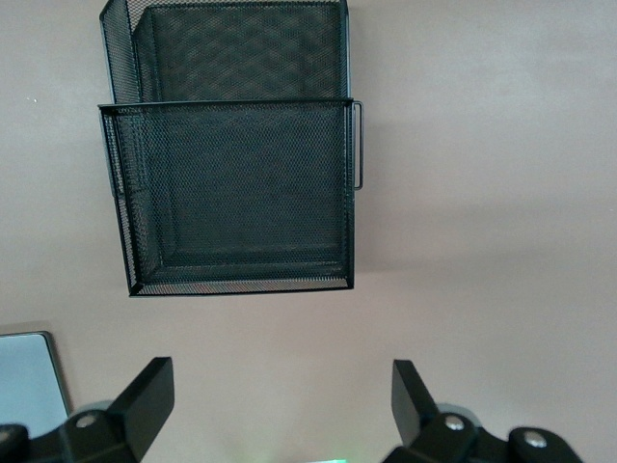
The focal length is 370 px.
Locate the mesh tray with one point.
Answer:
(232,164)

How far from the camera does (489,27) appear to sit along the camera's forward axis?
485 mm

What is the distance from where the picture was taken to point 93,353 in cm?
58.2

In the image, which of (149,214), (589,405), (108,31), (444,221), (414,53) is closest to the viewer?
(108,31)

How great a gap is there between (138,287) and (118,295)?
0.182 metres

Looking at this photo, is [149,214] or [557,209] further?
[557,209]

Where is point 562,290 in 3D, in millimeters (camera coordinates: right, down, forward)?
(392, 90, 576)

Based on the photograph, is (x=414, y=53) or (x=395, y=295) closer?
(x=414, y=53)

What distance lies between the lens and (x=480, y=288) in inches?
22.51

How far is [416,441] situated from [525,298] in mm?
570

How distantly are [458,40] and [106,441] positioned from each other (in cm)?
55.6

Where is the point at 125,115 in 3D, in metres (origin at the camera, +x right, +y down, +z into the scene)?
(-0.190, -0.121, 0.379)

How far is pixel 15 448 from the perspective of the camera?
0.312ft

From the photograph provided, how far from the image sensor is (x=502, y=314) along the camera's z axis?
1.913 feet

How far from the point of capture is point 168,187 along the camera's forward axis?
49.7 cm

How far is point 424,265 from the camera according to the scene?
0.560 metres

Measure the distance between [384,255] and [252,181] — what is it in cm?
22.0

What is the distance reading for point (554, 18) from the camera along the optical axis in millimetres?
485
